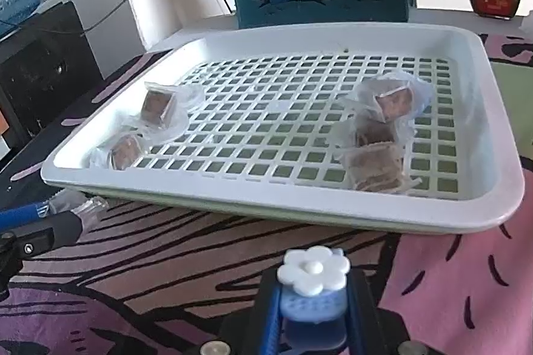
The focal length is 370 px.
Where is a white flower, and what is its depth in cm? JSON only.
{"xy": [316, 270], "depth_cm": 10.9}
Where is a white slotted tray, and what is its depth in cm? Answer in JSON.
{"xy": [256, 152], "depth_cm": 23.7}
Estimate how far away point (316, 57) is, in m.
0.35
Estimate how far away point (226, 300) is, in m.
0.17
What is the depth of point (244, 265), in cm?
18.4
